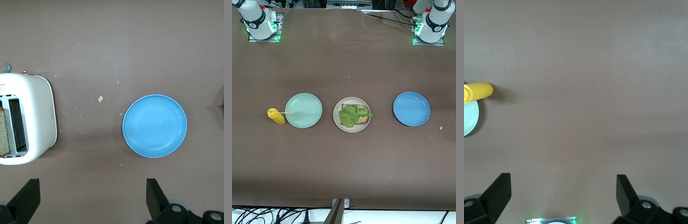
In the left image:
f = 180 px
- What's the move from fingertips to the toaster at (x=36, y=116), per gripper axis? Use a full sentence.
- Getting the fingertips onto the toaster at (x=36, y=116) requires moving 155mm to the left, 32mm up and 273mm forward.
